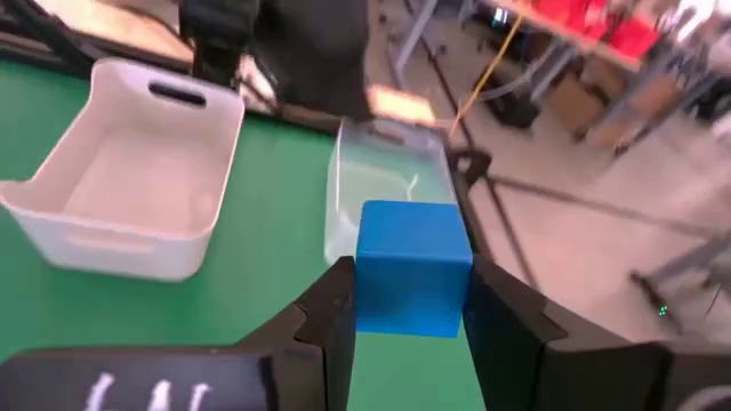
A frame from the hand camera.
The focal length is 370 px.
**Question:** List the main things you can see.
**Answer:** Blue cube, black gripper fingers, white bin, clear bin, green surface

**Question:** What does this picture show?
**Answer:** Your gripper is holding a blue cube over a green surface, with two bins nearby and a blurry room in the background.

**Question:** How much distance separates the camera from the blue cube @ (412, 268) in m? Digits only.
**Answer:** 0.09

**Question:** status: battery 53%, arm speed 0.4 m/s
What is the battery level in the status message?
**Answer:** 53%

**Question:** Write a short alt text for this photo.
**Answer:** A black gripper holds a blue cube above a green surface with a white bin and a clear bin.

